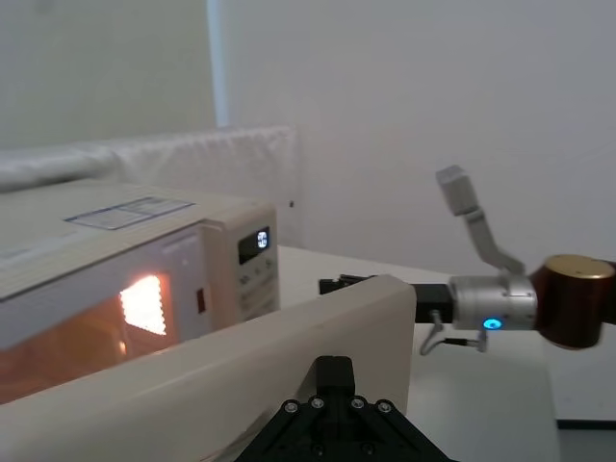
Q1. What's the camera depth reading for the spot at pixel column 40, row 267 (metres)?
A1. 0.224

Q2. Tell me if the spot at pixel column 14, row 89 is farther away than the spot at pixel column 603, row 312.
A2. yep

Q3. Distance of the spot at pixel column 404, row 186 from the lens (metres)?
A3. 0.903

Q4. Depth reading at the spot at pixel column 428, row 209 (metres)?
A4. 0.900

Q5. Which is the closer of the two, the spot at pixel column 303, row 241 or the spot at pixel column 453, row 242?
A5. spot at pixel column 453, row 242

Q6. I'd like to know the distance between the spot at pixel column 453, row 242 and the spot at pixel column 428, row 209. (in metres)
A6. 0.098

